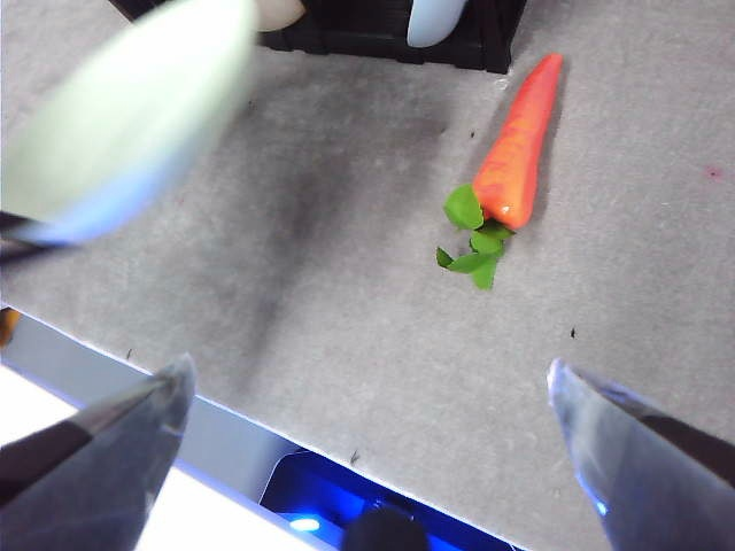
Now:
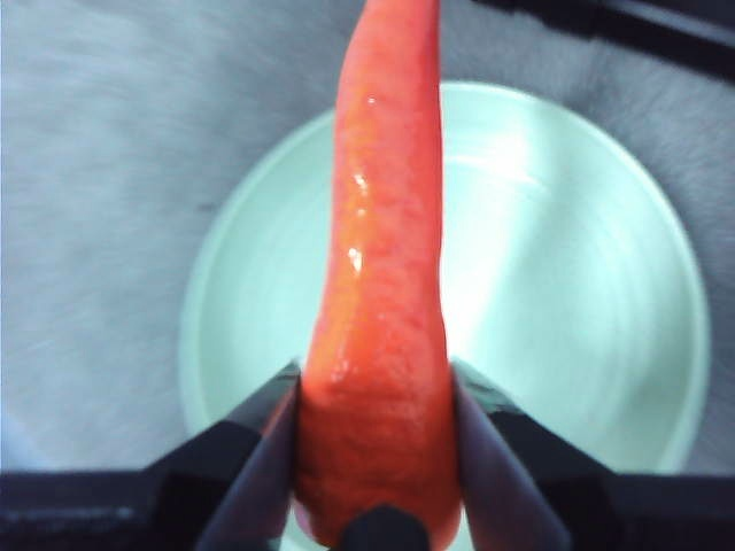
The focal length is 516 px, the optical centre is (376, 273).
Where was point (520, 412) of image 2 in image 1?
on the gripper
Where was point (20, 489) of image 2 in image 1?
on the gripper
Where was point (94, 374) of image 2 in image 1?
[106, 286]
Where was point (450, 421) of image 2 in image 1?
on the gripper
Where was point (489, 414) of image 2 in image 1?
on the gripper
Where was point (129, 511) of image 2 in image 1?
on the gripper
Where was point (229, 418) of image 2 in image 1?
on the gripper
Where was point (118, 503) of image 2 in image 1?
on the gripper
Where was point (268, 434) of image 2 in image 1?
on the gripper
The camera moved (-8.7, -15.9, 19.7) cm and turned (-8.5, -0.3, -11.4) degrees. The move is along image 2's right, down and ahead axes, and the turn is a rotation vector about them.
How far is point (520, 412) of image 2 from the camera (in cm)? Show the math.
In image 1: it moves with the camera, so can't triangulate
Depth by eye: about 10.3 cm
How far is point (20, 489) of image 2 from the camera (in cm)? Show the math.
In image 1: it moves with the camera, so can't triangulate
Depth by eye: about 5.5 cm
